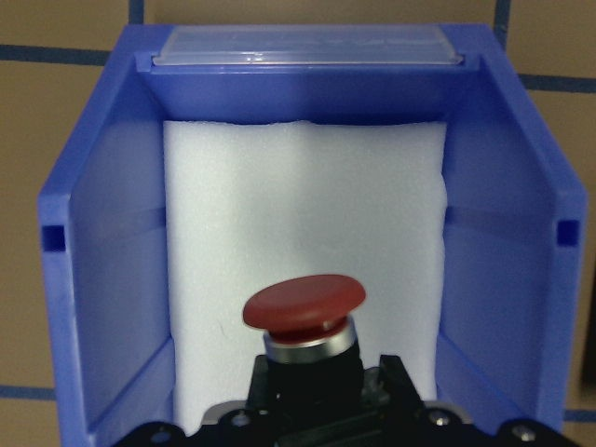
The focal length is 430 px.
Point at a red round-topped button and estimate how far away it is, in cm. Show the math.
Pixel: (307, 306)
Opposite edges: (243, 316), (363, 299)
Span in pixels = √((363 - 243)² + (316 - 299)²) = 121 px
Physical span ≈ 4.4 cm
Depth = focal length × physical span / span in pixels = 430 × 4.4 / 121 = 15.6 cm
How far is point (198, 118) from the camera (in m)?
0.26
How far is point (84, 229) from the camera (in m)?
0.17
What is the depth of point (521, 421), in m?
0.11
